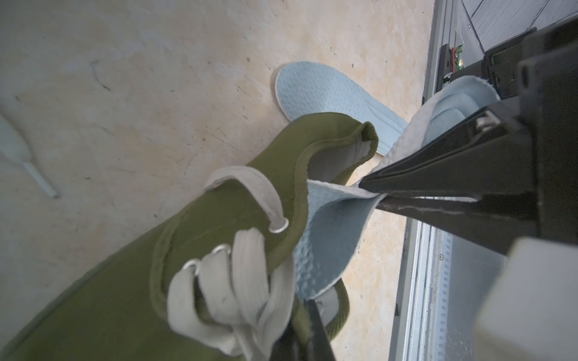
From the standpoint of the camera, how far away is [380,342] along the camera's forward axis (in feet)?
0.797

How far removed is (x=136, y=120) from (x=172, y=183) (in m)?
0.042

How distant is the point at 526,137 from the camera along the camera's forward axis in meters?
0.068

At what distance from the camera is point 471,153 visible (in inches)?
3.16

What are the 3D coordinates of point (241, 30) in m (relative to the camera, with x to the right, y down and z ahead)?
(-0.045, -0.126, 0.169)

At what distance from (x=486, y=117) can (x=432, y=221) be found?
56mm

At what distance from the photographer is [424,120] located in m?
0.134

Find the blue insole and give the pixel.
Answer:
(329, 237)

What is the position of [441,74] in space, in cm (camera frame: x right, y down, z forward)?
(26.9, -20.2, 37.3)

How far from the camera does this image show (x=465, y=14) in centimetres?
48.8

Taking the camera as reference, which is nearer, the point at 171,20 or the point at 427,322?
the point at 171,20

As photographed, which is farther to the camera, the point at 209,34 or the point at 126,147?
the point at 209,34

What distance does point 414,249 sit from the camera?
0.299 m

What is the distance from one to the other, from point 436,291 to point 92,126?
427mm

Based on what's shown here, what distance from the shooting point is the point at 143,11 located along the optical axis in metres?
0.132

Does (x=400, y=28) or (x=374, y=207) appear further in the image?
(x=400, y=28)

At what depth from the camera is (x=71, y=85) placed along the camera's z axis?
11.1 centimetres

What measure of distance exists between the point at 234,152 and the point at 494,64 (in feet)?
1.430
